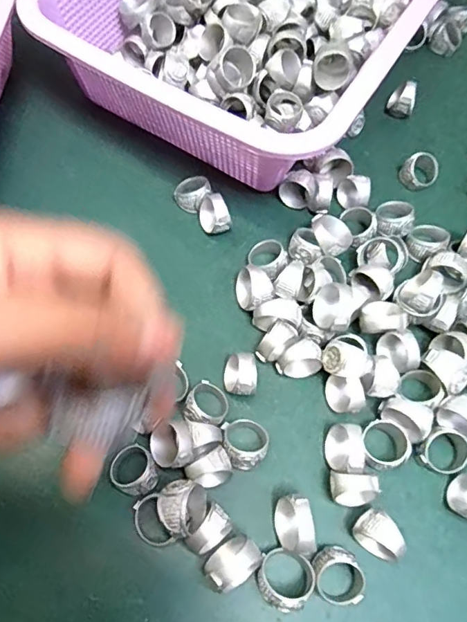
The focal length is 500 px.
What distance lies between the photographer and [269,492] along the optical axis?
0.272 metres

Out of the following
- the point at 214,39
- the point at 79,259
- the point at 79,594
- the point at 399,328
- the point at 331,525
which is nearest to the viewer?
the point at 79,259

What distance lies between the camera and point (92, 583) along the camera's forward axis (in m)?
0.246

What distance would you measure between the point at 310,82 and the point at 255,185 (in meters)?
0.082

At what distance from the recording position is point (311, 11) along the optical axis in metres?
0.381

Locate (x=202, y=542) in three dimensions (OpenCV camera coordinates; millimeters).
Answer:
(-16, 112, 238)

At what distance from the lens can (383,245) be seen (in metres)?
0.332

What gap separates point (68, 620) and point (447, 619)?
0.622 ft

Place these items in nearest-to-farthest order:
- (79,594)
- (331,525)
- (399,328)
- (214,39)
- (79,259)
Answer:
1. (79,259)
2. (79,594)
3. (331,525)
4. (399,328)
5. (214,39)

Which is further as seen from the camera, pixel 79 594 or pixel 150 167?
pixel 150 167

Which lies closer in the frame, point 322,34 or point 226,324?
point 226,324

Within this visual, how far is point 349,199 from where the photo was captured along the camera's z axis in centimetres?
35.9

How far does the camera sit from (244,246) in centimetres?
33.8

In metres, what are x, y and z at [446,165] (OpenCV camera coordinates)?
(0.154, -0.107, 0.386)

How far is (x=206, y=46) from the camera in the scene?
0.364m

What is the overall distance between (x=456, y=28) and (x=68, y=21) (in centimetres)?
31.1

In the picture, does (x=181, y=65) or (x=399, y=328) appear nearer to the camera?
(x=399, y=328)

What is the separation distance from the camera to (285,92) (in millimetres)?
359

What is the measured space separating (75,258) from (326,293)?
0.192 metres

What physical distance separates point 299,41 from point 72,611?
0.389 m

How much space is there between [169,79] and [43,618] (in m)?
0.346

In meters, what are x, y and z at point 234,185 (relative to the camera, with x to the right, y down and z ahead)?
(-0.001, -0.090, 0.362)

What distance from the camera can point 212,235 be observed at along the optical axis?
13.30 inches
